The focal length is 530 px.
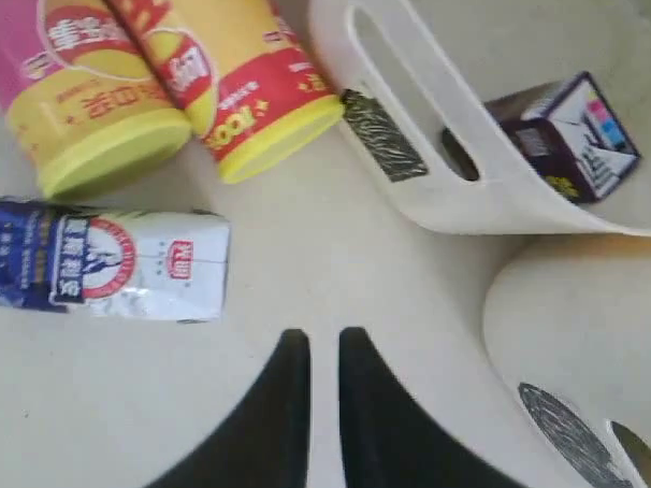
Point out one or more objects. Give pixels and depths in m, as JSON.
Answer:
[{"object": "purple carton", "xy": [567, 133], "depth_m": 0.229}]

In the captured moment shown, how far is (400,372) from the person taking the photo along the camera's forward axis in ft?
0.984

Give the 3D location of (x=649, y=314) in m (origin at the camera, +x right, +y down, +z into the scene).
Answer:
(0.109, 0.024, 0.180)

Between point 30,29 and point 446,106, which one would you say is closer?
point 446,106

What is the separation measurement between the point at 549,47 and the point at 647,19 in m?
0.076

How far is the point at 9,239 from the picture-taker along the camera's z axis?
21.8 cm

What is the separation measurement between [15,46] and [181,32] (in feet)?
0.207

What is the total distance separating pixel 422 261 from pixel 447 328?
4.1 cm

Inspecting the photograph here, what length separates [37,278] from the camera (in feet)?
0.722

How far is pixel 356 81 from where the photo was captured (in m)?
0.229

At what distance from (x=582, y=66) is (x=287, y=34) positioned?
20.6 centimetres

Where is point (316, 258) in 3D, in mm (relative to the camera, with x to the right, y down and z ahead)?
(-5, 8, 294)

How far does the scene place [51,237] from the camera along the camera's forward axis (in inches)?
8.67

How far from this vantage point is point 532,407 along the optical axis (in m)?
0.288

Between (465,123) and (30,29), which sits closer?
(465,123)

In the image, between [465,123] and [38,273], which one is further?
[38,273]

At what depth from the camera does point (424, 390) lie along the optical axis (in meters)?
0.302

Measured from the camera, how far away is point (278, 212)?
0.954 feet
